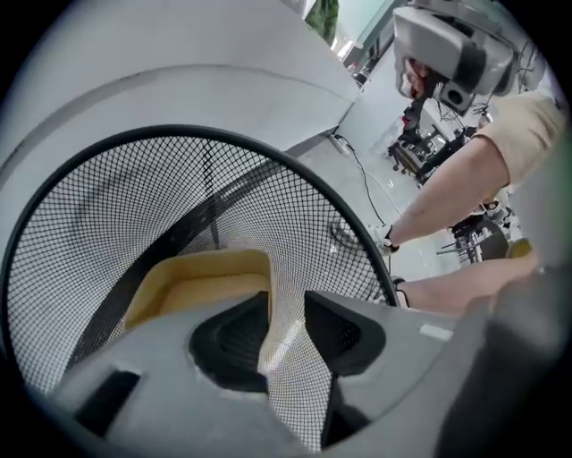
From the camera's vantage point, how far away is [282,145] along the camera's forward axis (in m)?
0.354

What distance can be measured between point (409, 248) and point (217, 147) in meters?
0.899

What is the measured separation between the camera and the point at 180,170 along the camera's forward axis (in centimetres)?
15.1

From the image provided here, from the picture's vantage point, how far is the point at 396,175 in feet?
3.600

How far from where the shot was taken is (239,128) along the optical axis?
0.575 ft

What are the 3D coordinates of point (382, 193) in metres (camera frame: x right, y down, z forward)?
(0.634, -0.208, 0.746)

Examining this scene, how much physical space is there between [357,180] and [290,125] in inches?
21.82

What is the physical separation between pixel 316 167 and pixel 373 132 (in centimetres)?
62.7

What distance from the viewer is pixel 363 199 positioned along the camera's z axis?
0.607 m

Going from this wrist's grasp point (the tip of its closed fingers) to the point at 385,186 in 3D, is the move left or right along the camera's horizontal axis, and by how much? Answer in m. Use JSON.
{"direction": "right", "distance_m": 0.722}

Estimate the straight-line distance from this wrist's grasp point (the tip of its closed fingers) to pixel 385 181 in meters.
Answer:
1.162

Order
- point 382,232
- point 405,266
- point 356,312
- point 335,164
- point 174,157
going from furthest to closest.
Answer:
point 335,164 > point 405,266 > point 382,232 > point 174,157 > point 356,312

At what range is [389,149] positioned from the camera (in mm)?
1135

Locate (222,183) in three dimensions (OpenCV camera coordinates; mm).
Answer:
(-126, -85, 252)

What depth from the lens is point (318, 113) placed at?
0.373 m

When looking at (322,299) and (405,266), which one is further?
(405,266)

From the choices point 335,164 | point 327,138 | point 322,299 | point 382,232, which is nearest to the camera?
point 322,299

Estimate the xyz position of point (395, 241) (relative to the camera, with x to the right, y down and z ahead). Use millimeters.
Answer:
(349, 48, 353)

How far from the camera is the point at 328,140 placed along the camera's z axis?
79.7 cm

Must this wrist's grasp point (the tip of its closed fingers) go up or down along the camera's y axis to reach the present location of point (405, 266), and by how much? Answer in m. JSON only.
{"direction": "down", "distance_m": 0.135}

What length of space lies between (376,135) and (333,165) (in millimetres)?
499

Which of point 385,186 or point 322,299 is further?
point 385,186

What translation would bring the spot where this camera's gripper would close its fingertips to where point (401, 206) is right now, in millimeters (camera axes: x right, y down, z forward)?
(831, -194, 674)

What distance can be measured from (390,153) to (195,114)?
1773 mm

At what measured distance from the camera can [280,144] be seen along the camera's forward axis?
337 millimetres

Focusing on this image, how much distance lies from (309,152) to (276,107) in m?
0.471

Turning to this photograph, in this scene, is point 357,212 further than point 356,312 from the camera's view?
Yes
